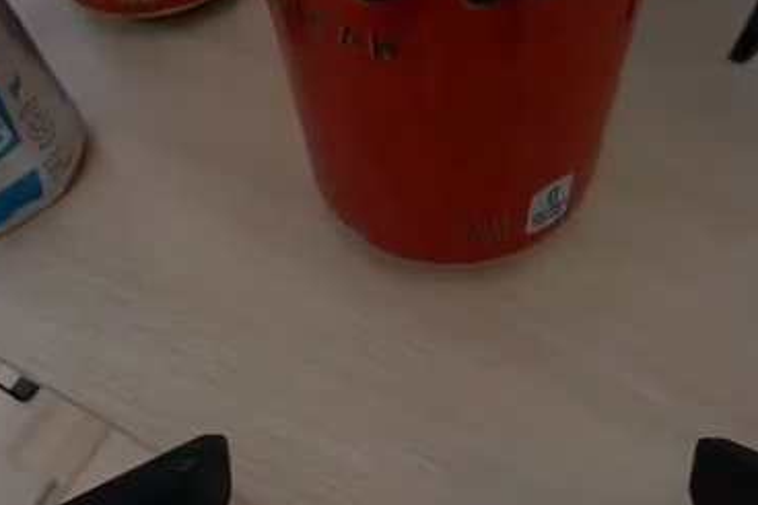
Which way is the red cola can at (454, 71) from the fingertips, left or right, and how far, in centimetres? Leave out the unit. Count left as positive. +0.3
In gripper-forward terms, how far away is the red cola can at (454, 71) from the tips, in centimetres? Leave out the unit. 1.1
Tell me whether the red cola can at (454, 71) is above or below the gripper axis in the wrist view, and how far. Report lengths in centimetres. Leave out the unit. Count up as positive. +6.1
